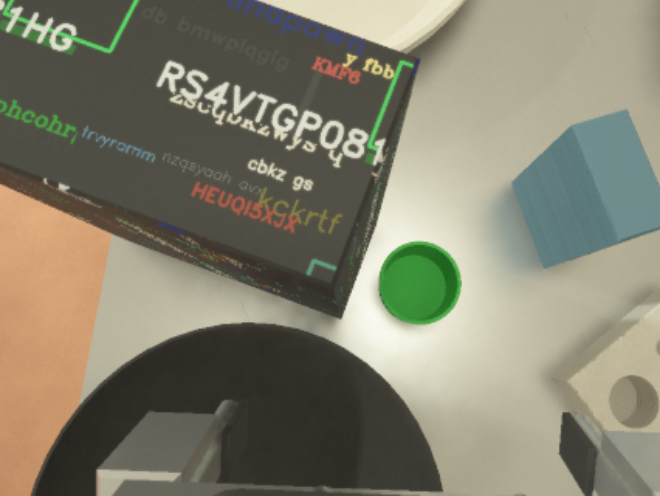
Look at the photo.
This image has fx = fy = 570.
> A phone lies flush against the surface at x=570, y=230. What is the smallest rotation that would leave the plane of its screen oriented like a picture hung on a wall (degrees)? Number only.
0
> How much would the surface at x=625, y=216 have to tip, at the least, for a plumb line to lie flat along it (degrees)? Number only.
90
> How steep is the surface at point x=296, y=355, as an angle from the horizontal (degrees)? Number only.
57
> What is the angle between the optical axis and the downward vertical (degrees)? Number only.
9
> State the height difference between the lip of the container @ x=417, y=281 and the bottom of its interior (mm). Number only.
21
